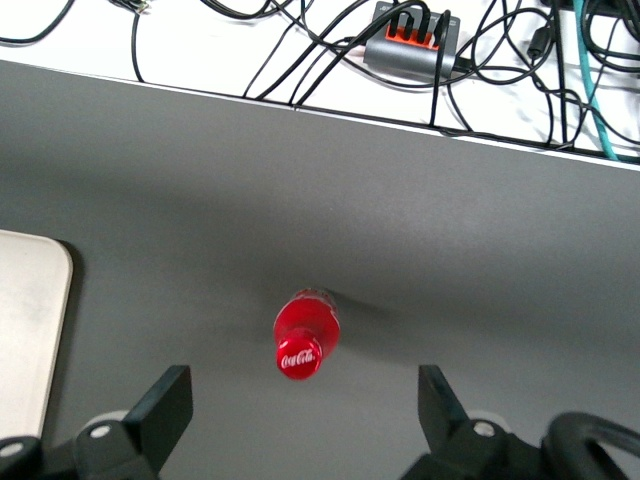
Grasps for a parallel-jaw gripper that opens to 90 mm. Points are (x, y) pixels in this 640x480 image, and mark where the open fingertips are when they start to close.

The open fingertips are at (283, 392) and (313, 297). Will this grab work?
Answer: Yes

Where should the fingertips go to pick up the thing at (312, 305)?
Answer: [[267, 328], [340, 348]]

